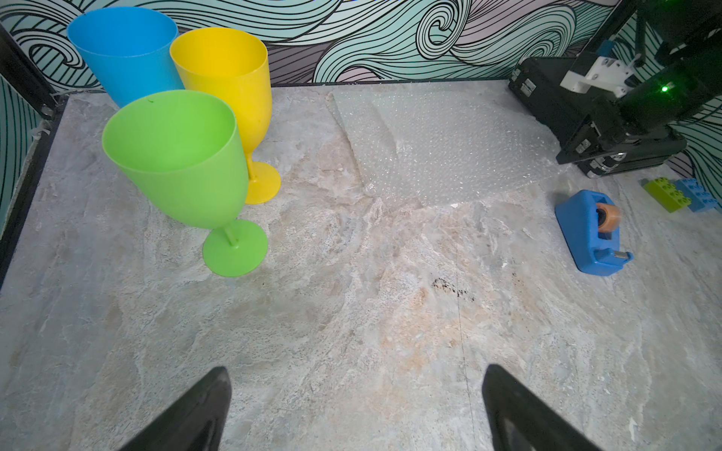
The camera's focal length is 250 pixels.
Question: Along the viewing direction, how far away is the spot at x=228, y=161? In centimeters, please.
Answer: roughly 18.1 cm

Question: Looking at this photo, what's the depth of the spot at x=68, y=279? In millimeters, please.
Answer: roughly 277 mm

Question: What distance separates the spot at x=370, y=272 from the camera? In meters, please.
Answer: roughly 0.327 m

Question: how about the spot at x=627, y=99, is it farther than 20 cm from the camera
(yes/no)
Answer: yes

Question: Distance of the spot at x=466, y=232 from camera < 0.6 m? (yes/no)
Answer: yes

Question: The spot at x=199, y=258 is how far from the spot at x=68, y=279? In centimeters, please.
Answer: roughly 13.1 cm

